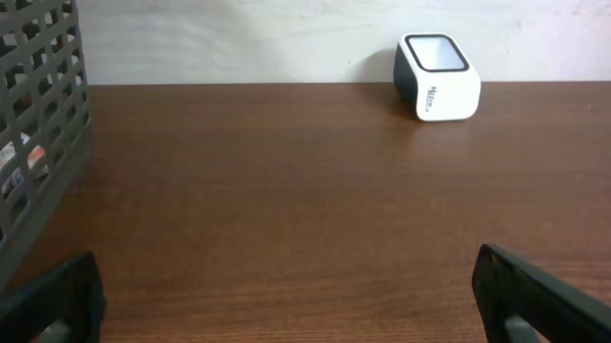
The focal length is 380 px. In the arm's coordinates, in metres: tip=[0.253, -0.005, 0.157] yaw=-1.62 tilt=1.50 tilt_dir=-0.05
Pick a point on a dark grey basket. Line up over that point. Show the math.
Dark grey basket: pixel (20, 86)
Spot straight below the gripper: below the picture
Error right in the picture ~ -0.201 m
Error up in the picture ~ 0.195 m
Picture right, in the arm's axes = (cos(yaw), sin(yaw)) = (cos(-1.62), sin(-1.62)) = (-0.049, -0.999)
Picture up, in the arm's axes = (-sin(yaw), cos(yaw)) = (0.999, -0.049)
Move = error right * picture right + error up * picture up = -0.201 * (-0.049, -0.999) + 0.195 * (0.999, -0.049) = (0.205, 0.191) m
Target = tip + move = (0.253, -0.005) + (0.205, 0.191) = (0.458, 0.186) m
Length of the move = sqrt(0.205**2 + 0.191**2) = 0.280 m
Lined up to begin with (within 0.02 m)? 0.280 >= 0.02, so no
